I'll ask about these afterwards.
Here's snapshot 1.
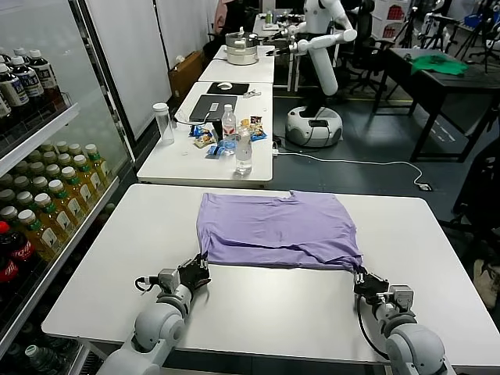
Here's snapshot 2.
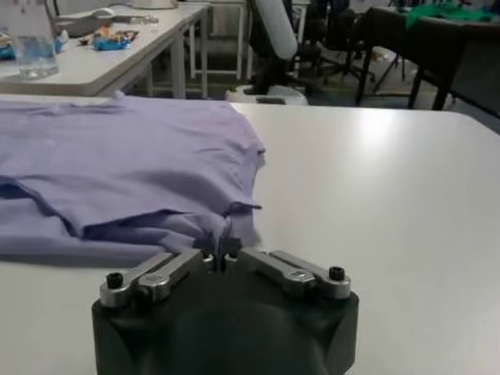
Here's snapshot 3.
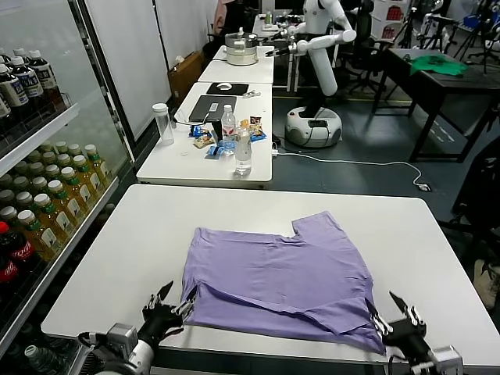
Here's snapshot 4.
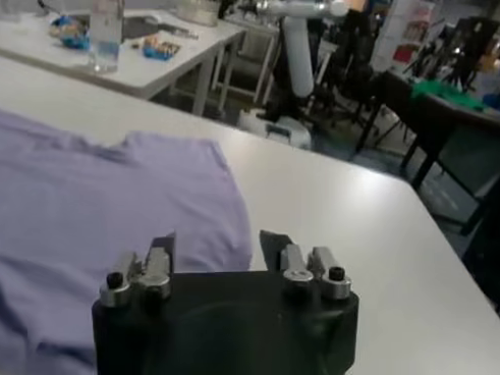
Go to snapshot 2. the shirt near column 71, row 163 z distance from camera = 12.6 in
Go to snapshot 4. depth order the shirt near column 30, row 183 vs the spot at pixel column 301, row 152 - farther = the spot at pixel column 301, row 152
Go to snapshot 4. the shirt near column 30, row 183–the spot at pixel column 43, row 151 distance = 3.1 in
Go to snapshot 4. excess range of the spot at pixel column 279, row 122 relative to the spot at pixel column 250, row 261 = 85.2 in
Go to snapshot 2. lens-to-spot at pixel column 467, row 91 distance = 88.2 in
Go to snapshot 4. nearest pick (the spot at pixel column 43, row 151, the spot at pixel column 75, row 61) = the spot at pixel column 43, row 151
